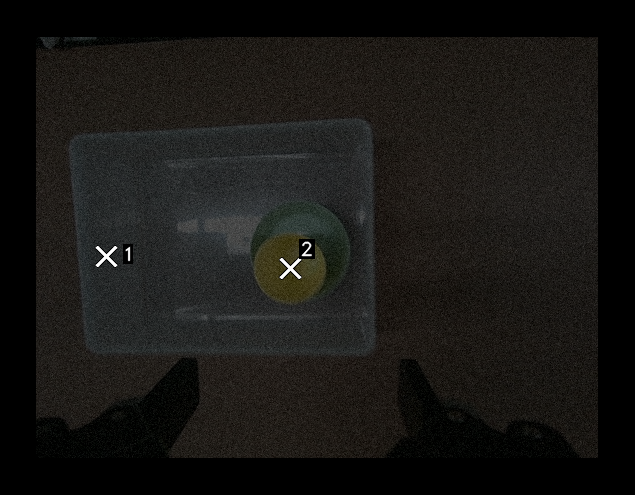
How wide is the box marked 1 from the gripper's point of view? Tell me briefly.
Roughly 322mm.
